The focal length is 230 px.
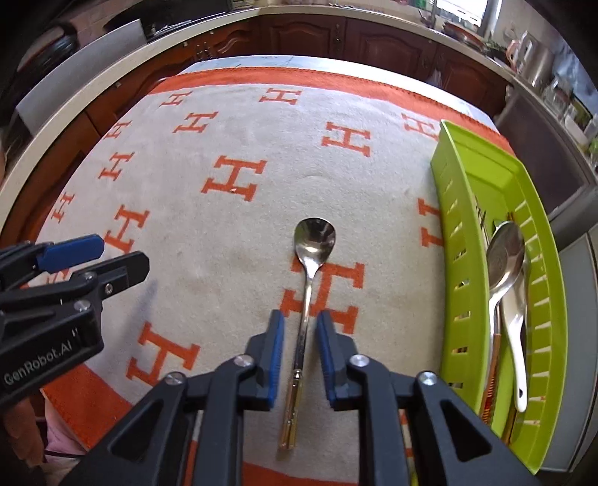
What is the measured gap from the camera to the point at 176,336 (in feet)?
0.404

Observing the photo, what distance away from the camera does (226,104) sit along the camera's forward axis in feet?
0.748

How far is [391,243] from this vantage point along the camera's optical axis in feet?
0.492

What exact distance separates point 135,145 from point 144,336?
23.3 cm

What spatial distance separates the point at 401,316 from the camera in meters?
0.129

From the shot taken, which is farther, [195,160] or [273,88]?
[273,88]

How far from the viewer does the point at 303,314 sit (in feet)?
0.420

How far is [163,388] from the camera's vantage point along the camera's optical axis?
0.059 meters

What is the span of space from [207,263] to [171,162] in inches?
4.89

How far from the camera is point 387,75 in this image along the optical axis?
29.4 centimetres

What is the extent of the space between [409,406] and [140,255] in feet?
0.498

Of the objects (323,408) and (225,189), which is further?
(225,189)

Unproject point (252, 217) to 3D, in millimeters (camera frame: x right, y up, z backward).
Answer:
(-33, 28, -157)

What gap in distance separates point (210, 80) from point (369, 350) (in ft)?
1.387

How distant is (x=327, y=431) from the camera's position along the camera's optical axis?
0.334 feet

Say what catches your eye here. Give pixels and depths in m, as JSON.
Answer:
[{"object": "orange-and-cream cloth", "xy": [243, 224], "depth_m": 0.155}, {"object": "spoon", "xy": [312, 258], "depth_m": 0.140}]

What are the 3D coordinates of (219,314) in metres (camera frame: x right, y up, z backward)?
(-0.049, -0.034, -0.130)
